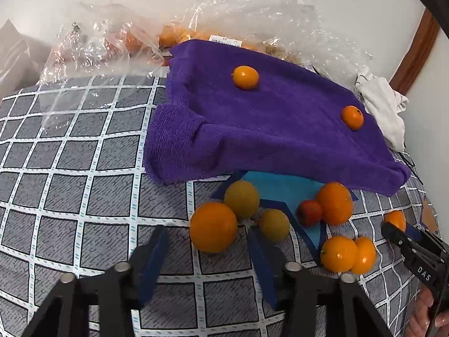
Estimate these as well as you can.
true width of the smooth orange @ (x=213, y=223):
3.0 cm
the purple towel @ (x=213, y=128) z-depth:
13.3 cm
